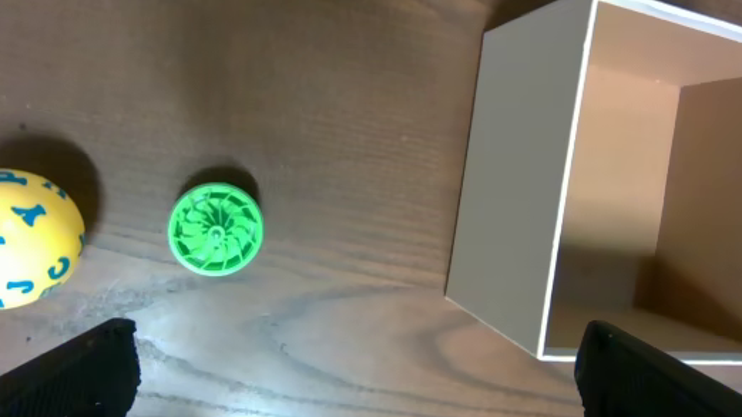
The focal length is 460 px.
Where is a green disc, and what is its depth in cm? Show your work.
Pixel: (215, 215)
Opposite edges: (168, 229), (262, 229)
Span in the image = 262 - 168 = 94 px
Actual span ≈ 5.0 cm
Depth = focal length * actual span / span in the image = 460 * 5.0 / 94 = 24.5 cm
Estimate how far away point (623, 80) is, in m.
0.351
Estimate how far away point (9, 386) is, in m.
0.065
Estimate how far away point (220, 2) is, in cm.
27.1
